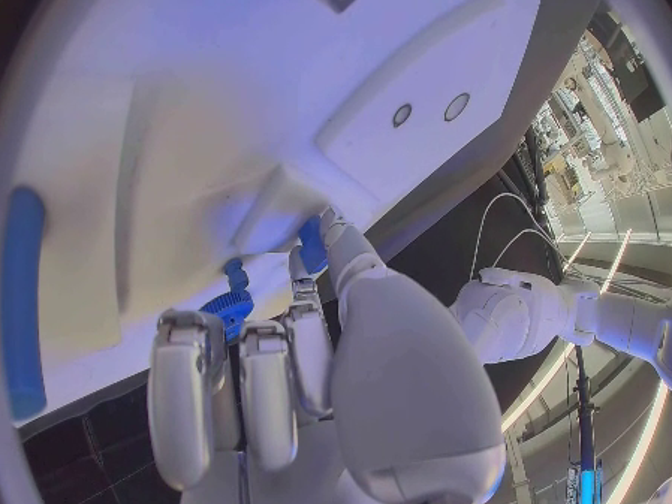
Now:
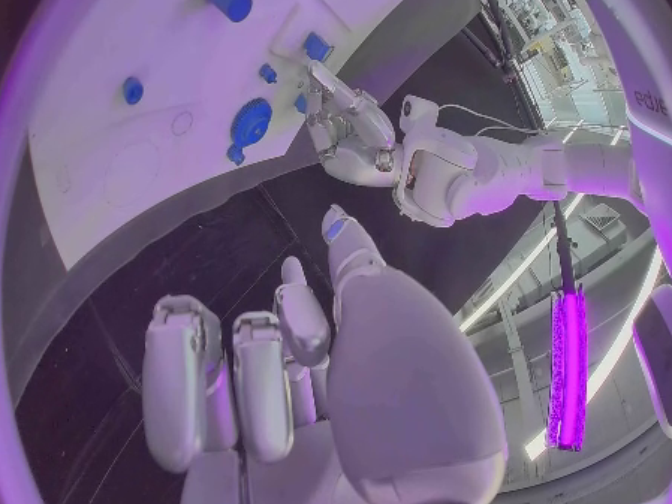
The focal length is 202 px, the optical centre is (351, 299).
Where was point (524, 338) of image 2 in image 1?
[530, 470]
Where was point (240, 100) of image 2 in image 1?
[201, 298]
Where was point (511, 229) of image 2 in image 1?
[525, 369]
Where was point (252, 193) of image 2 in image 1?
hidden
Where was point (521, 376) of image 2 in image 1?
out of view
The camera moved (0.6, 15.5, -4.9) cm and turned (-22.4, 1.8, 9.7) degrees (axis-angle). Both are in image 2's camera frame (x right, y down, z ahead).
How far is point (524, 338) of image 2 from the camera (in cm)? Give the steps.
Match in image 1: (530, 470)
Lens distortion: too large to triangulate
Estimated depth ≈ 225.7 cm
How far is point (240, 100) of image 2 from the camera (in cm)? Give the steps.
Match in image 1: (201, 298)
Lens distortion: too large to triangulate
Estimated depth ≈ 17.0 cm
